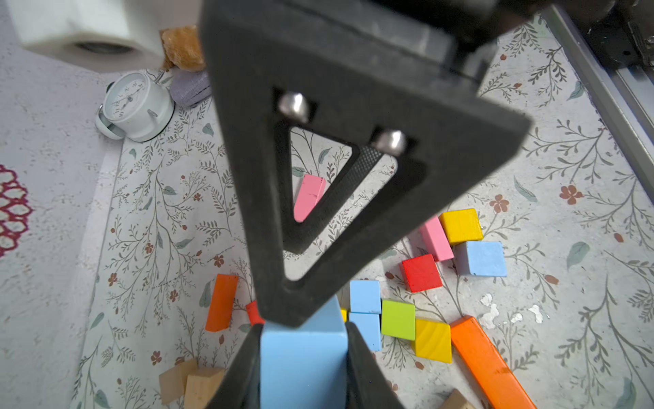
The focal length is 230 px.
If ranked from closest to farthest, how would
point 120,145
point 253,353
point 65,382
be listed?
point 253,353
point 65,382
point 120,145

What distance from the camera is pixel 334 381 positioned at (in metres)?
0.075

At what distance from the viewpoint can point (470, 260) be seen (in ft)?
0.720

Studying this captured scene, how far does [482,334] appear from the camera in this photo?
21.0cm

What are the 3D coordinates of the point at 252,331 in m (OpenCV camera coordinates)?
(-0.021, 0.044, 0.084)

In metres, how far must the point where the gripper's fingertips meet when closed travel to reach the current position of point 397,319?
0.161

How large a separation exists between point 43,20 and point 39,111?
491 mm

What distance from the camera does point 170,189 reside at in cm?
37.1

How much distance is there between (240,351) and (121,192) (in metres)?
0.454

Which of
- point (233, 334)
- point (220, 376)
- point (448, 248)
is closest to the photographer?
point (448, 248)

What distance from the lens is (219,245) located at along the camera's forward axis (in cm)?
31.9

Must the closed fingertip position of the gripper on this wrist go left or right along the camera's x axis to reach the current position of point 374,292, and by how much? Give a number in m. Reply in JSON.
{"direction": "right", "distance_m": 0.065}

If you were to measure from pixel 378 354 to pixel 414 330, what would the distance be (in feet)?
0.155

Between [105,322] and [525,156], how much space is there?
59.6 cm

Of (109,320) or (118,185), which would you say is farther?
(118,185)

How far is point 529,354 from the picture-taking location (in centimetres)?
20.8

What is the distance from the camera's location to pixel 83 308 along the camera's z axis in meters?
0.364

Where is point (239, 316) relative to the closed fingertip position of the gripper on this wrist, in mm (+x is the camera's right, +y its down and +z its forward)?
(-89, 82, 190)

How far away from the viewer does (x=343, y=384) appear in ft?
0.247

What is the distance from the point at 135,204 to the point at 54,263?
0.132m

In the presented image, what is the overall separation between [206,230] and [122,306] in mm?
166

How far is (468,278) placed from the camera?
0.239m

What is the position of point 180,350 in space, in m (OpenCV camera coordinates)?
(-0.167, 0.178, 0.294)

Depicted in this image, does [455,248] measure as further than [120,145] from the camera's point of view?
No

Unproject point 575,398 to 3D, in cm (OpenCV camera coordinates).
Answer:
(22.3, 15.4, 19.2)

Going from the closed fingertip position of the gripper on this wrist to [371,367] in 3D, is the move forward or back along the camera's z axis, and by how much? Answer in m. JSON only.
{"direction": "back", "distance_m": 0.031}

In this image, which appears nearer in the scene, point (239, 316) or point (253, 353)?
point (253, 353)
